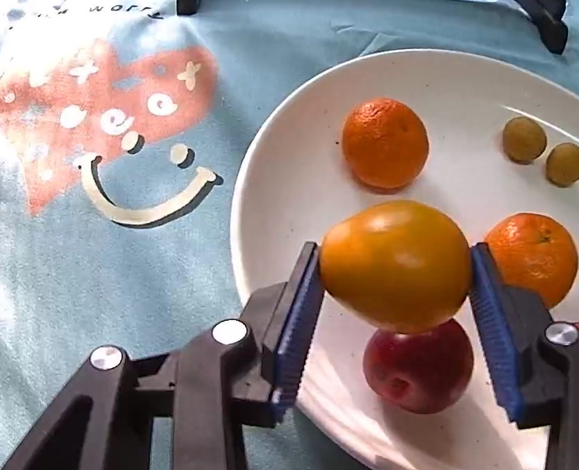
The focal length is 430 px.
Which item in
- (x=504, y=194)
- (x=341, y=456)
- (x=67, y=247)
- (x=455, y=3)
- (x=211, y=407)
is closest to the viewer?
(x=211, y=407)

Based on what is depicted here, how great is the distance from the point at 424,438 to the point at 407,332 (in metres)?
0.067

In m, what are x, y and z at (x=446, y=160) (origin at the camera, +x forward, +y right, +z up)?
(0.229, 0.089, 0.042)

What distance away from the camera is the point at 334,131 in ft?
0.735

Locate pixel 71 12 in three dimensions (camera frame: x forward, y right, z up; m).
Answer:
(0.284, -0.191, 0.163)

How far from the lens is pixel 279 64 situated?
10.33 inches

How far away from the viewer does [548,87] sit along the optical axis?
23.2 centimetres

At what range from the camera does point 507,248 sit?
162mm

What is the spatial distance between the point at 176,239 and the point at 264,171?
0.176 ft

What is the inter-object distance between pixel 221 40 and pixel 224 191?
0.394ft

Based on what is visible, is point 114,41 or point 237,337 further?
point 114,41

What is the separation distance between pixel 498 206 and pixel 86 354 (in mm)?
219

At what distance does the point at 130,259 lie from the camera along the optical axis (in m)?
0.191

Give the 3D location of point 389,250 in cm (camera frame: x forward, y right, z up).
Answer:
(10.2, 2.4, -0.4)

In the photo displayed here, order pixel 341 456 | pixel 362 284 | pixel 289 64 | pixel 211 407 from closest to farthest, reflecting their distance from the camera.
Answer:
pixel 211 407 < pixel 362 284 < pixel 341 456 < pixel 289 64

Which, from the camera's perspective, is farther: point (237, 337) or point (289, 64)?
point (289, 64)

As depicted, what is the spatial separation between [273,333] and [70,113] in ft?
0.686

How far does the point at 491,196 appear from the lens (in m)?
0.217

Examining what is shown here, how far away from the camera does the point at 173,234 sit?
200mm

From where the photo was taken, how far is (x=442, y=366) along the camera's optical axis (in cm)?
13.4

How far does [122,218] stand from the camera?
0.201 m

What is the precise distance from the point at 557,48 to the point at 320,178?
0.298 meters

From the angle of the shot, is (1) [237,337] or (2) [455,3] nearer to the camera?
(1) [237,337]
